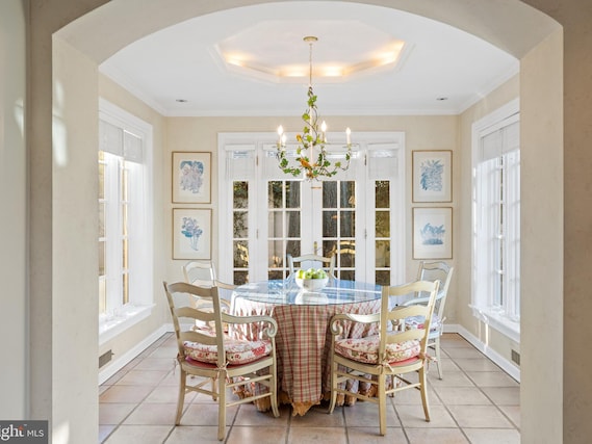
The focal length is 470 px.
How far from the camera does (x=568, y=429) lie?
1585 millimetres

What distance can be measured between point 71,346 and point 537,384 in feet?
5.85

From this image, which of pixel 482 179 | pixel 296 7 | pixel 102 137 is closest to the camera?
pixel 296 7

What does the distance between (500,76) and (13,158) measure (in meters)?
3.89

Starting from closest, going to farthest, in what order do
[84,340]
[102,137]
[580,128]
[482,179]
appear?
[580,128], [84,340], [102,137], [482,179]

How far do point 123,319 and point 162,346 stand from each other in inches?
28.7

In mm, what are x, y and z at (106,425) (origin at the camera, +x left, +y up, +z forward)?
(1227, -1323, 3075)

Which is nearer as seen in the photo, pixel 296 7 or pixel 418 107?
pixel 296 7

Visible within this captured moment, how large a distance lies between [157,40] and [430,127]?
129 inches

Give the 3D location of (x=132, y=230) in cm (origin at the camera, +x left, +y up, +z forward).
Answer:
(171, -9, 496)

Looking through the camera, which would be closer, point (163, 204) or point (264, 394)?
point (264, 394)

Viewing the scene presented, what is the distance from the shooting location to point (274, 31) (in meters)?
3.64

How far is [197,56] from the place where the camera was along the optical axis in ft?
12.3

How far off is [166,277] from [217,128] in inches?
73.1

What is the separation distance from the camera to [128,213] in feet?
16.2

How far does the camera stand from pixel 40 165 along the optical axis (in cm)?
168

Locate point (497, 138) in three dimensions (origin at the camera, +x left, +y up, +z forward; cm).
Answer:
(-188, 77, 430)

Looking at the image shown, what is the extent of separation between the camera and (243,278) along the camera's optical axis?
220 inches

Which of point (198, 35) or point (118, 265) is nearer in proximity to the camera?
point (198, 35)

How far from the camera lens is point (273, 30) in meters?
3.62

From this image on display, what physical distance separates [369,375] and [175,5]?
2.66m

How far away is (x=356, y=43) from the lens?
389 centimetres

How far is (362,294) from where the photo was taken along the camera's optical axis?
3.58 metres
